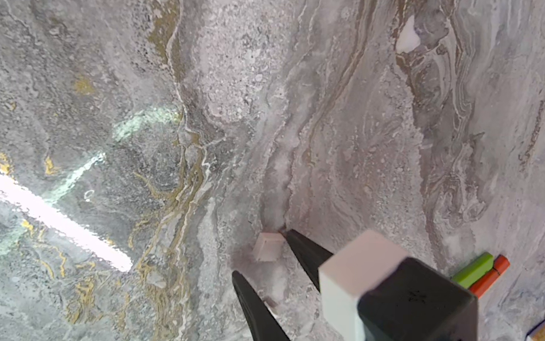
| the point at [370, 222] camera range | 12.4 inches |
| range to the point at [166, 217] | 8.5 inches |
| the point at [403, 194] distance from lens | 12.6 inches |
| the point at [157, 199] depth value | 8.2 inches |
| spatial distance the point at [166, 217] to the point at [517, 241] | 16.2 inches |
